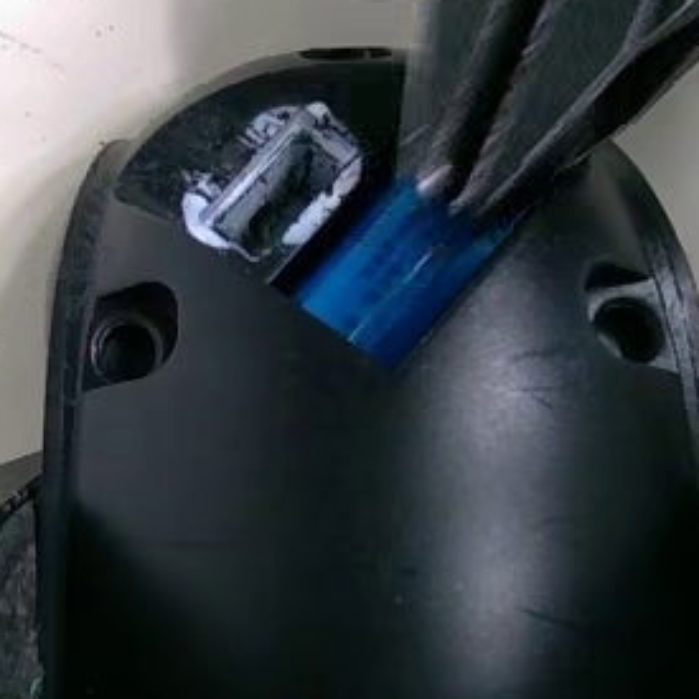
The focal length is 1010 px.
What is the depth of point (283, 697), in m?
0.076
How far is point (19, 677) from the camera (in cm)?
7.4
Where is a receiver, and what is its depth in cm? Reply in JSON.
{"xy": [275, 184], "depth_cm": 8.6}
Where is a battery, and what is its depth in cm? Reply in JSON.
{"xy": [395, 263], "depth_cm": 8.2}
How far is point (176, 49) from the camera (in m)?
0.117
